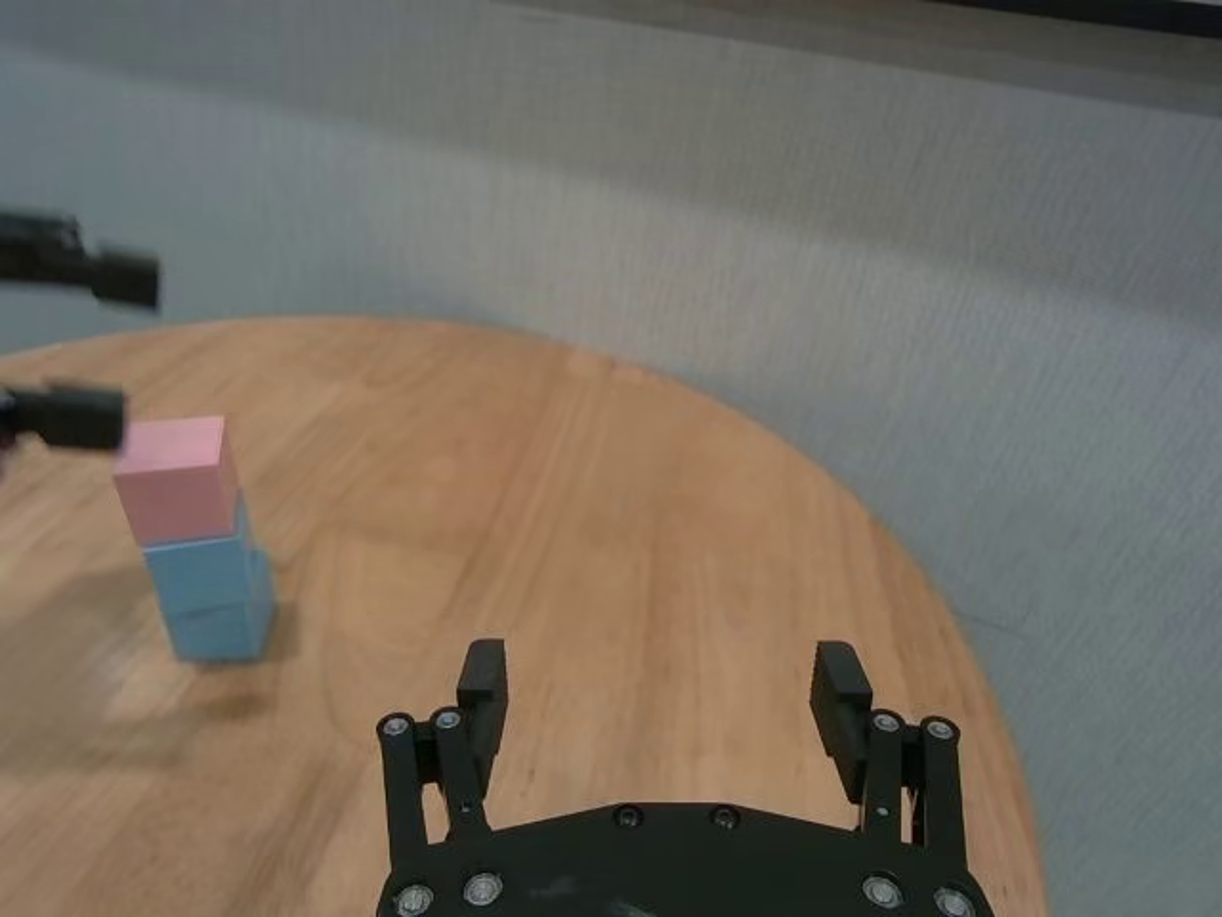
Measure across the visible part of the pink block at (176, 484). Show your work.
Actual size: about 4.0 cm
Edges: (169, 420), (183, 540)
Size in the image = sqrt((183 - 169)^2 + (540 - 420)^2) = 121 px
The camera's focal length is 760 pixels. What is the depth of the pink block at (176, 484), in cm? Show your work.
Distance = focal length * actual size / size in the image = 760 * 4.0 / 121 = 25.1 cm
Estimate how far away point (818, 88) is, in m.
0.406
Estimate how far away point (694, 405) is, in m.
0.490
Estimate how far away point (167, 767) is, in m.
0.248
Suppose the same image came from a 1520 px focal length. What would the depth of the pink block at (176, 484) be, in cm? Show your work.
Distance = focal length * actual size / size in the image = 1520 * 4.0 / 121 = 50.2 cm
